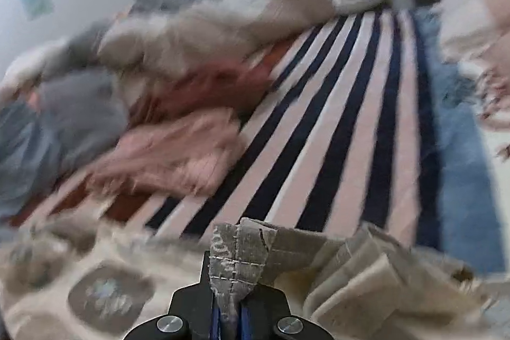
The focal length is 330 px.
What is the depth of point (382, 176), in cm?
35.5
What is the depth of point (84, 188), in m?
0.596
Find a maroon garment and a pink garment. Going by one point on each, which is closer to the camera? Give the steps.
Maroon garment: at (237, 86), depth ≈ 58.9 cm
Pink garment: at (187, 155), depth ≈ 48.2 cm
Comparison: 48.2 < 58.9
Closer: pink garment
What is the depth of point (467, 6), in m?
0.510
